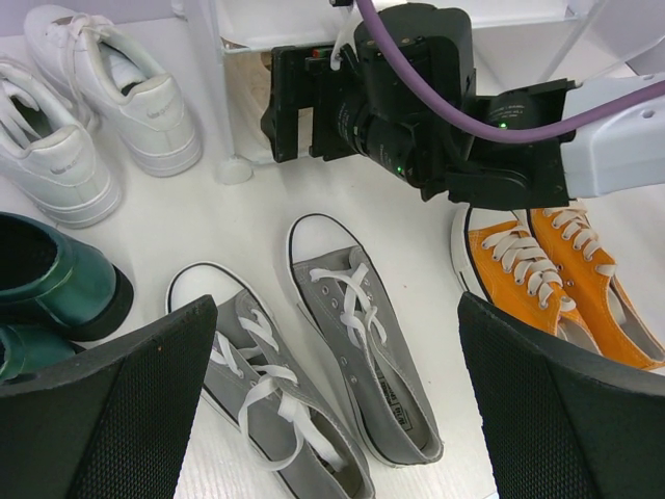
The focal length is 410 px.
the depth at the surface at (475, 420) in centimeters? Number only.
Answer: 38.6
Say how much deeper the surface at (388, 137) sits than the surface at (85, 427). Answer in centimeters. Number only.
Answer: 22.7
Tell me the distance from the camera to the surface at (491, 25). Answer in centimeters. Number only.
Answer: 41.7
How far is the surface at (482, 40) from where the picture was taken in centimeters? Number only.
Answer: 60.0
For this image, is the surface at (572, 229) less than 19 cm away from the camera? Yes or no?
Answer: no
